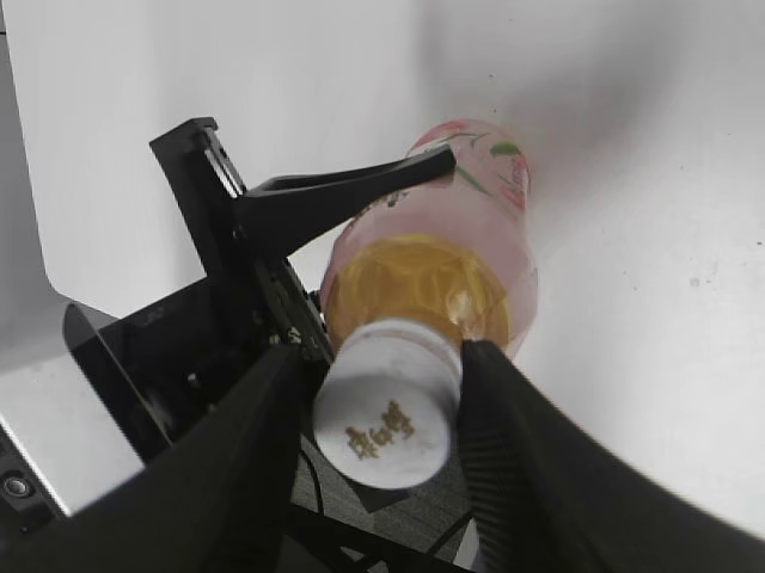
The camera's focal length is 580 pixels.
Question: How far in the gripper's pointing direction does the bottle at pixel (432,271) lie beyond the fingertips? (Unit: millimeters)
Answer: ~30 millimeters

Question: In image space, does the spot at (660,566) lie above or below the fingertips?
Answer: below

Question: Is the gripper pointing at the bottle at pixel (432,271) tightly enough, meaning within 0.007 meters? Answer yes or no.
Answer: no

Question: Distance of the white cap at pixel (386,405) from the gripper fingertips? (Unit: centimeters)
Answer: ~0.8 centimeters

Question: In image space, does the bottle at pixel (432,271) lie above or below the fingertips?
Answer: above

